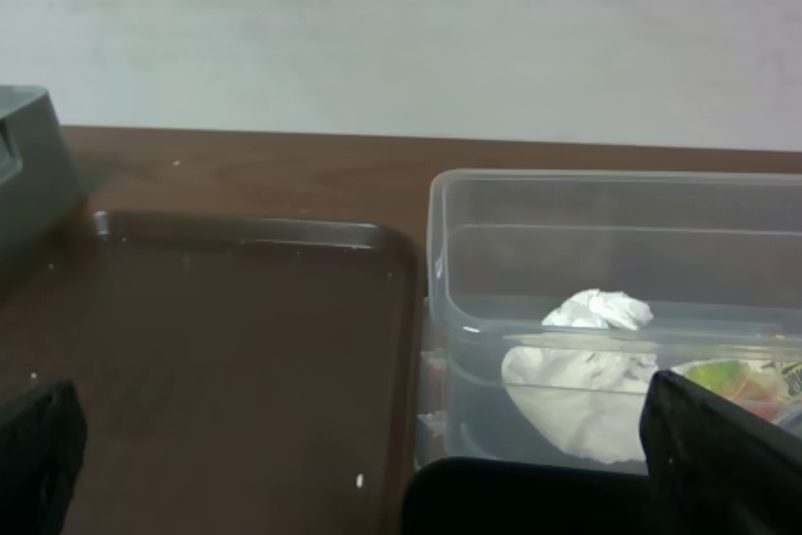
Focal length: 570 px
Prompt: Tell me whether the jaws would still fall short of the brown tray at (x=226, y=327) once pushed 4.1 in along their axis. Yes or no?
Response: yes

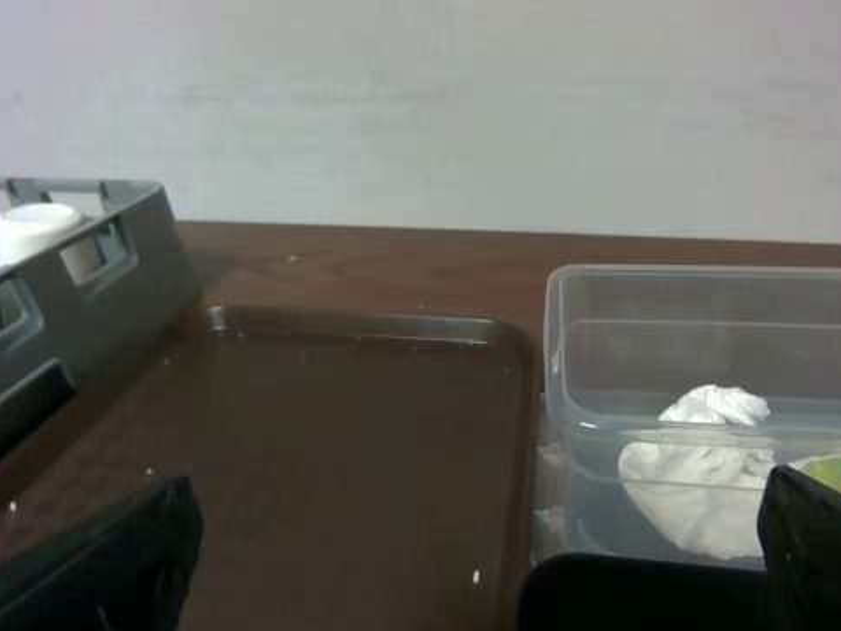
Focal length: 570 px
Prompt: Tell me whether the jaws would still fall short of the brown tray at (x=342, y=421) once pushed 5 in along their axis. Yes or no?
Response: yes

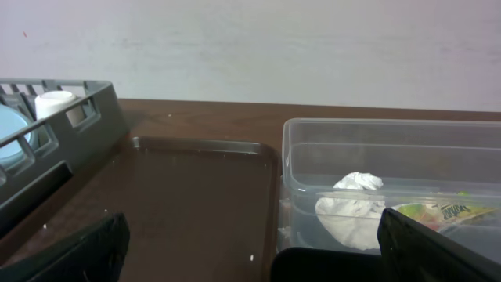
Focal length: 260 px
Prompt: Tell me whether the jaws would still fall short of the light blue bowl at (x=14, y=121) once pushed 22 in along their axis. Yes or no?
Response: no

